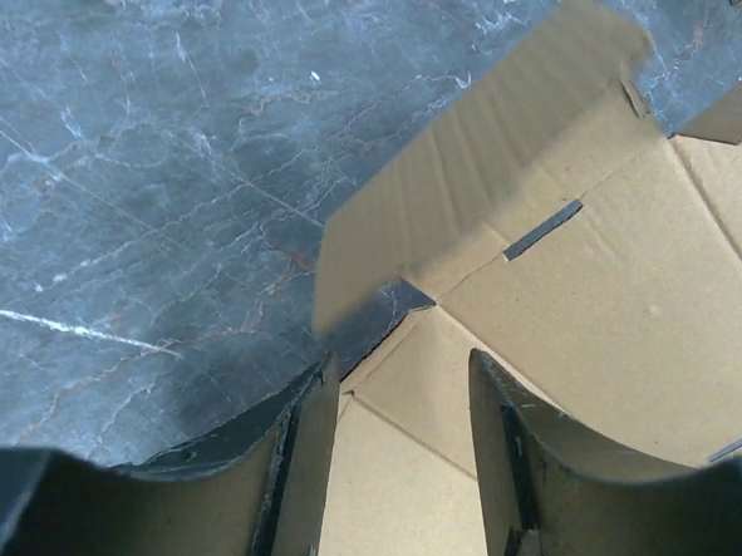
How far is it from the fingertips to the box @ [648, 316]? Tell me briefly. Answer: From the end effector fingertips to the box @ [648, 316] it is 100 mm.
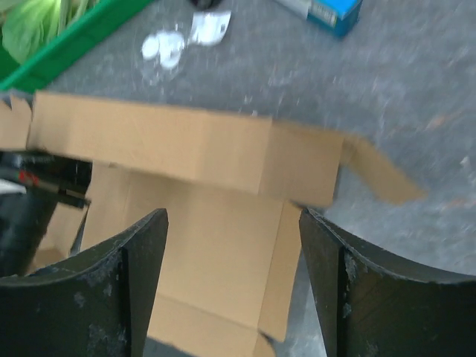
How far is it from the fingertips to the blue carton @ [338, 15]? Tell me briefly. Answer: From the end effector fingertips to the blue carton @ [338, 15] it is 322 mm.
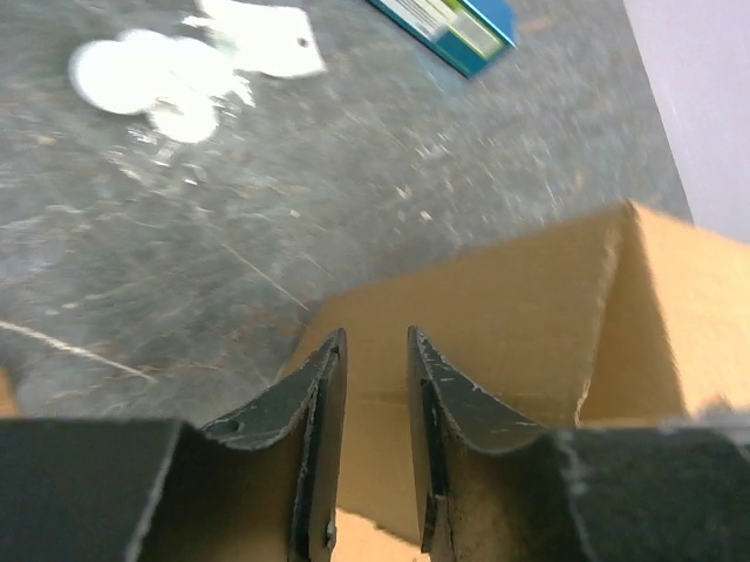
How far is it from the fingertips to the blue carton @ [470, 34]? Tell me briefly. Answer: From the end effector fingertips to the blue carton @ [470, 34] it is 314 mm.
